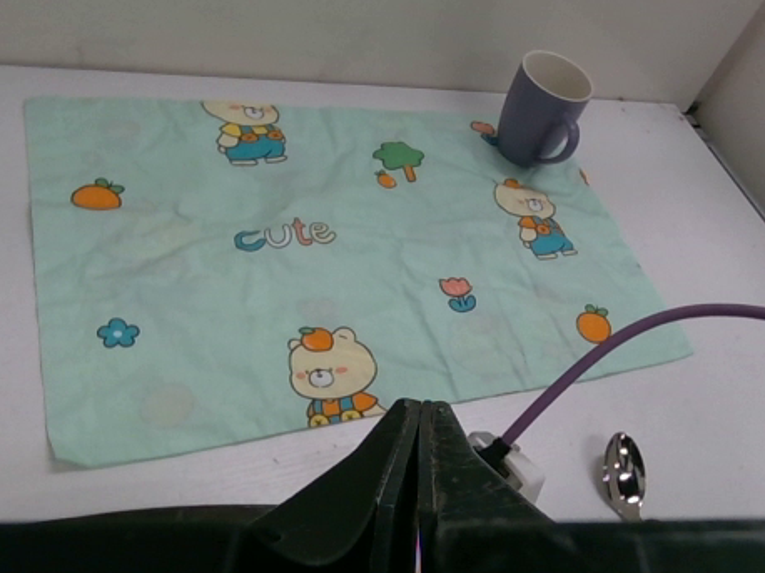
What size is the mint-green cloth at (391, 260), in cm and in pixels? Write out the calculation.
Actual span ≈ 54.7 cm
Edge pixels: (38, 284), (624, 245)
Span in the image = √((624 - 38)² + (284 - 245)²) = 587 px
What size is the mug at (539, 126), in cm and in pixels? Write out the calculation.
Actual span ≈ 11.9 cm
Edge pixels: (529, 166), (559, 55)
Span in the image = √((559 - 529)² + (166 - 55)²) = 115 px
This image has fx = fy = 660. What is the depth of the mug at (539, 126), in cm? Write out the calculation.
Distance from the camera = focal length × actual span / span in the image = 660 × 11.9 / 115 = 68.3 cm
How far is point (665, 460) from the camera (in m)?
0.565
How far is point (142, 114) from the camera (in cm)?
59.1
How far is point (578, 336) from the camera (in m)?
0.610
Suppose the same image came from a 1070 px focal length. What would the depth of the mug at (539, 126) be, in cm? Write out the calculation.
Distance from the camera = focal length × actual span / span in the image = 1070 × 11.9 / 115 = 110.7 cm
